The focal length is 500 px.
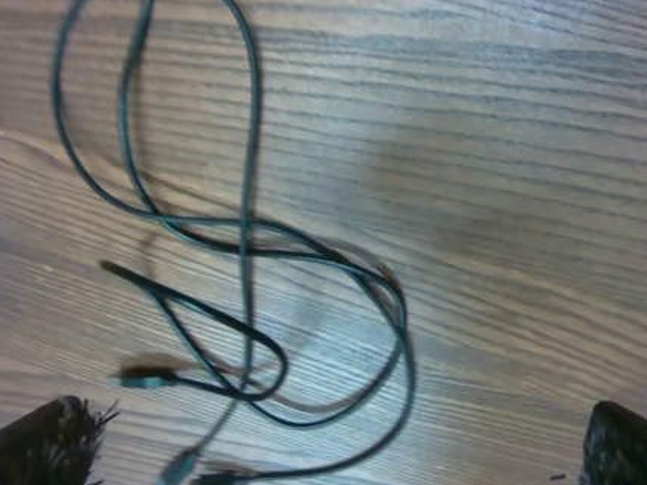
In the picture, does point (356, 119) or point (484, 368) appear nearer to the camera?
point (356, 119)

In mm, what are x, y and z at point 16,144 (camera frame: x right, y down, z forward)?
(-187, -60, 309)

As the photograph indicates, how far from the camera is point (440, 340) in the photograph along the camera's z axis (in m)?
0.29

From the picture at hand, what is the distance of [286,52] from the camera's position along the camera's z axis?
0.856 ft

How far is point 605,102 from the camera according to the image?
236 mm

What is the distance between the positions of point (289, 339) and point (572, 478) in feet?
0.65

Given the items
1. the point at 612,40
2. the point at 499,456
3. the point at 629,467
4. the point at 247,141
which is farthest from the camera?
the point at 499,456

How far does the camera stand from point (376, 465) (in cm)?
32.6

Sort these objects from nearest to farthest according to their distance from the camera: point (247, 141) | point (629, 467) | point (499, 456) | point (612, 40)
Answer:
point (629, 467)
point (612, 40)
point (247, 141)
point (499, 456)

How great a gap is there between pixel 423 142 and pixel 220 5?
5.05 inches

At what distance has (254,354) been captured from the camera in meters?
0.32

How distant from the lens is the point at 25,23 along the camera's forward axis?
0.29m

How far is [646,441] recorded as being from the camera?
74mm

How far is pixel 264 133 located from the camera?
0.28 metres

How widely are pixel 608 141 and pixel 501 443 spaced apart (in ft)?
0.62

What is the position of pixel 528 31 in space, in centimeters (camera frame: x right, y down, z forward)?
(10.0, -10.2, 23.4)

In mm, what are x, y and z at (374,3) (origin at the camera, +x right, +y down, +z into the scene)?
(26, -119, 245)

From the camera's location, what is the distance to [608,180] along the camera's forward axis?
0.25 meters

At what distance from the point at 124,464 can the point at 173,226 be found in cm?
19.6

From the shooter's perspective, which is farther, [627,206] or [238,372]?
[238,372]

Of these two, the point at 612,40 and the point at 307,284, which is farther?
the point at 307,284

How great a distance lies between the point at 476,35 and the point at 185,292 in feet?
0.73

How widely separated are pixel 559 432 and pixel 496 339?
0.240ft
